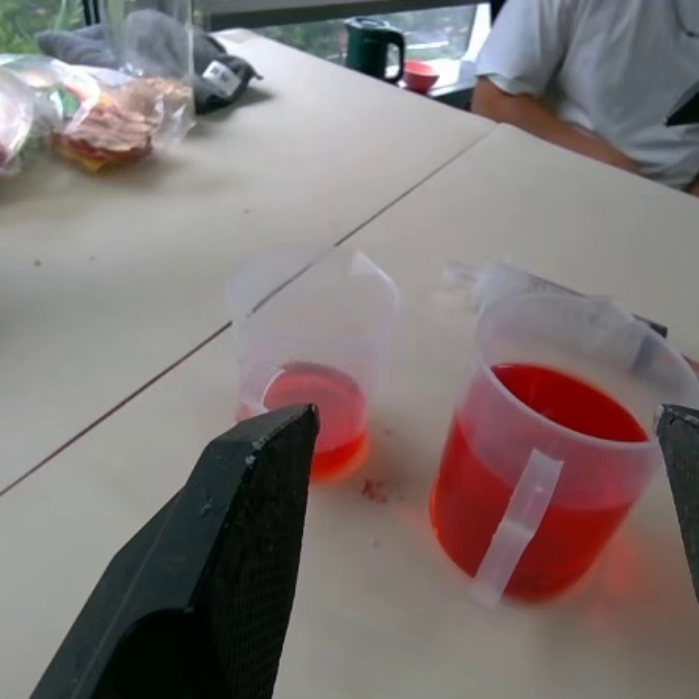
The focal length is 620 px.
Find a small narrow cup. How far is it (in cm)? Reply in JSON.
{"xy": [314, 376], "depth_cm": 27.4}
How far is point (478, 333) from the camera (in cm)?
24.5
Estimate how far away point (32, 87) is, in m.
0.461
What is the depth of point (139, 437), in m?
0.302
